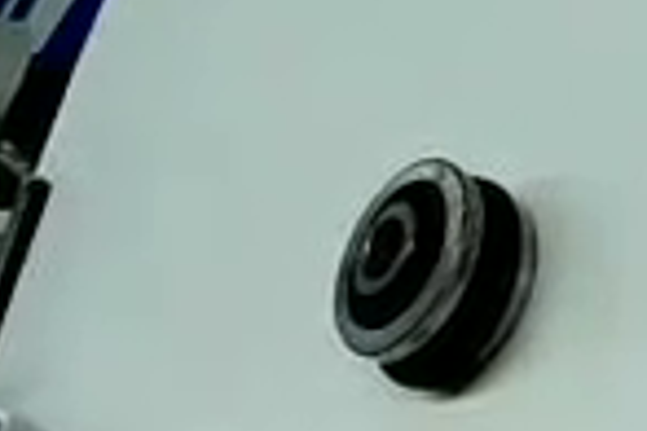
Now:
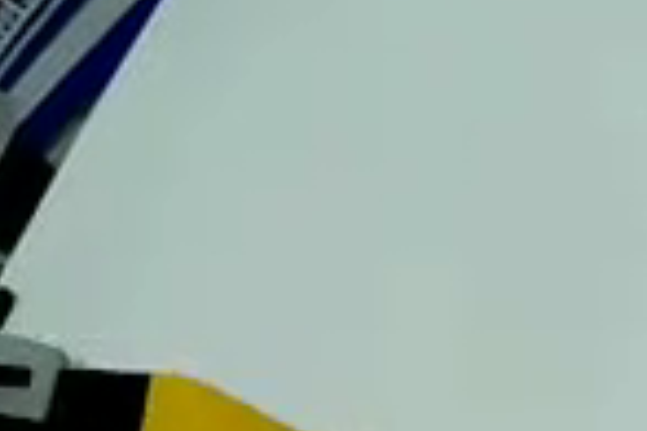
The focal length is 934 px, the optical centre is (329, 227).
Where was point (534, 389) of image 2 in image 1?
[578, 86]
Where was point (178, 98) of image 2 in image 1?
out of view
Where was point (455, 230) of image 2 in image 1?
out of view
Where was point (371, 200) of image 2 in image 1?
out of view
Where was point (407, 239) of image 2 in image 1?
out of view
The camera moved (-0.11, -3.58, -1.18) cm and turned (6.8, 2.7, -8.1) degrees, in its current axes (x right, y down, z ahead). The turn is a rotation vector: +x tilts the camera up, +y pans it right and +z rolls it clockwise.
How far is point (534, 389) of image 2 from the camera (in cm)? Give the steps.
Same point in image 1: (578, 86)
Lens distortion: too large to triangulate
Depth ~ 20.1 cm
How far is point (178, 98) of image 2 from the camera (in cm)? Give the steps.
Same point in image 1: out of view, so can't triangulate
Depth ~ 64.4 cm
